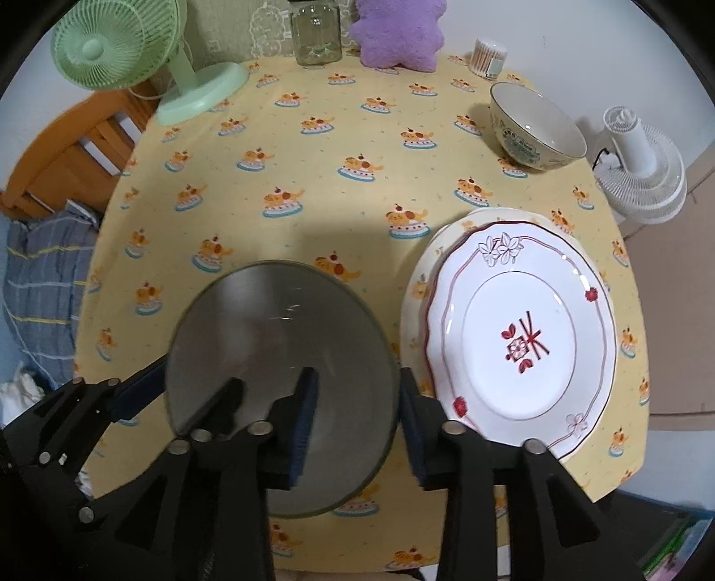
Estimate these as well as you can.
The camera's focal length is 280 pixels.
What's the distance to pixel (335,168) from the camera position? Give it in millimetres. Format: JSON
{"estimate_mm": 248}
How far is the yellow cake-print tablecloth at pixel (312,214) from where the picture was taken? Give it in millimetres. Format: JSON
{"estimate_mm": 235}
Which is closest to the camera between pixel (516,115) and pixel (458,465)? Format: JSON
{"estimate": "pixel (458,465)"}
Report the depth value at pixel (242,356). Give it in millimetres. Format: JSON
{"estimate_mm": 145}
